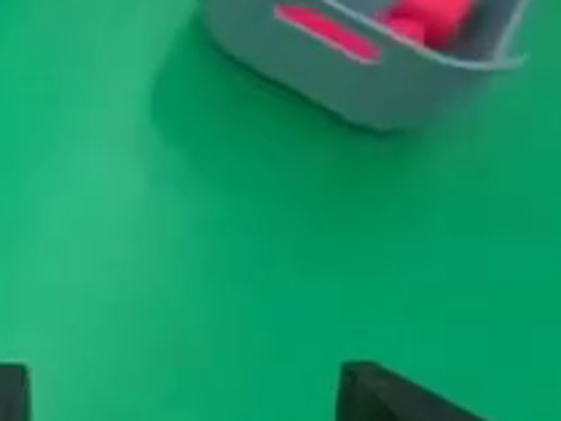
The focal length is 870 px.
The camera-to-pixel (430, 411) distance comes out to 9.2 centimetres.
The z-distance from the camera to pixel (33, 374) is 33.3 centimetres.
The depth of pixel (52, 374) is 33.5 centimetres.
